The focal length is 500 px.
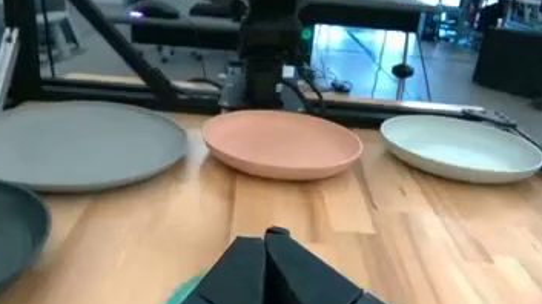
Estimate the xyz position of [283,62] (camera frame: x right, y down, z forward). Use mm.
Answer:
(16, -130, 736)

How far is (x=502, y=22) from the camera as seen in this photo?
5527 millimetres

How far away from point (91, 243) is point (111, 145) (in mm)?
215

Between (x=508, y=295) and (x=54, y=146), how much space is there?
477mm

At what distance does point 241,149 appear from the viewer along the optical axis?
0.627 meters

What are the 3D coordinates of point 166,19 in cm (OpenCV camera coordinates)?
(-26.6, -33.6, 125.0)

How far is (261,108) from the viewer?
2.466 ft

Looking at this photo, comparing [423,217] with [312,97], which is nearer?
[423,217]

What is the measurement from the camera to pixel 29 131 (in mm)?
595

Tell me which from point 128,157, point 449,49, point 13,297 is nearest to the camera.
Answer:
point 13,297

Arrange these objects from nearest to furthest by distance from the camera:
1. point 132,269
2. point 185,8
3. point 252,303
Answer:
point 252,303
point 132,269
point 185,8

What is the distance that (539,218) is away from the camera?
549mm

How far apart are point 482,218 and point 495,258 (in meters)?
0.078

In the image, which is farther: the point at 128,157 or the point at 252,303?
the point at 128,157

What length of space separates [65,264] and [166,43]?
3.193 ft

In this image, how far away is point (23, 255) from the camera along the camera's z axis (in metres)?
0.362

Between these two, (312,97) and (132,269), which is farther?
(312,97)

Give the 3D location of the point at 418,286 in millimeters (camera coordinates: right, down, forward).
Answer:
(115, 106, 403)

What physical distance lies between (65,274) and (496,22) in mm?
5998

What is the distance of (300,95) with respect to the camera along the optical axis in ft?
2.507

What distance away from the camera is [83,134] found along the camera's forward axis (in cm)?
60.7

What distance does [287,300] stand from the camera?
83 mm

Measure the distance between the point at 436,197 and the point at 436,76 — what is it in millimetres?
5077
